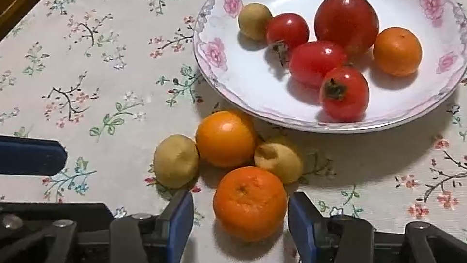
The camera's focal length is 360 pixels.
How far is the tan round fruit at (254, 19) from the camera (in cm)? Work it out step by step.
Actual span ≈ 2.7 cm
Opposite edges: (248, 39), (259, 3)
Span in the image = √((259 - 248)² + (39 - 3)²) = 38 px
Depth = focal length × actual span / span in the image = 360 × 2.7 / 38 = 25.6 cm
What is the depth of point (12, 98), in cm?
28.2
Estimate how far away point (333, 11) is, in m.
0.21
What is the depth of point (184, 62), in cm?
27.0
